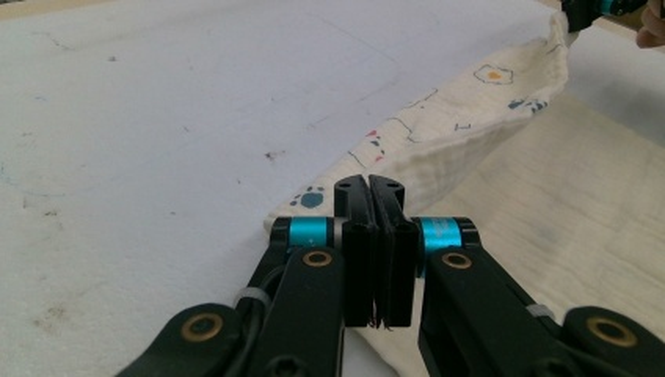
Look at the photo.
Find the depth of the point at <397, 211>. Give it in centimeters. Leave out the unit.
8.9
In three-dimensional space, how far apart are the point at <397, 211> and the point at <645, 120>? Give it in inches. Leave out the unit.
13.8
